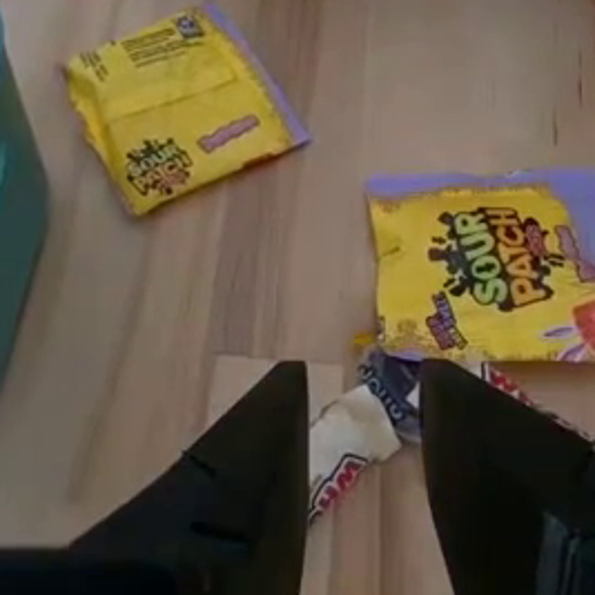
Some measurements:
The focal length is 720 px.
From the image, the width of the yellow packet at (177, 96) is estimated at 7.2 cm.
